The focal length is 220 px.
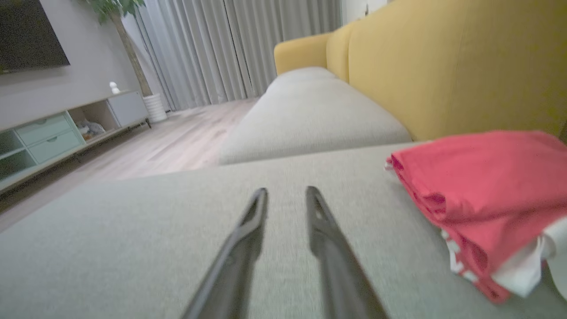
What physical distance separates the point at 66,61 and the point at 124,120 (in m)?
0.728

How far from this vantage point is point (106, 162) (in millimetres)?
1893

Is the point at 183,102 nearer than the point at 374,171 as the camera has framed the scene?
No

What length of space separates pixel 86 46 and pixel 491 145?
3527mm

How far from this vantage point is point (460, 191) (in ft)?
0.598

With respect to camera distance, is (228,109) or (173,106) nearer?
(228,109)

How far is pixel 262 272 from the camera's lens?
7.81 inches

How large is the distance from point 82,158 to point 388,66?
9.090 feet

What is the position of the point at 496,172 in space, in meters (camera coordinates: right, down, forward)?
(0.181, -0.004, 0.179)

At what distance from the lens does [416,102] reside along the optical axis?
56.8cm

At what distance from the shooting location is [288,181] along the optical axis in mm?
329

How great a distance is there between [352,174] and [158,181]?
37.2cm

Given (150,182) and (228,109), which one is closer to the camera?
(150,182)

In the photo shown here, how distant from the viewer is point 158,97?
2.996m

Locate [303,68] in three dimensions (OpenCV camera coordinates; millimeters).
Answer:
(215, -1194, 2387)

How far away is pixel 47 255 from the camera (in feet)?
0.916

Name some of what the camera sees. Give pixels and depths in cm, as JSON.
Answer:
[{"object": "garment", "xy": [483, 177], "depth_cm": 18.2}, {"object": "cabinet", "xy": [53, 133], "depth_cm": 168.2}]

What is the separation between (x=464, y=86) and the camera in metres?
0.441
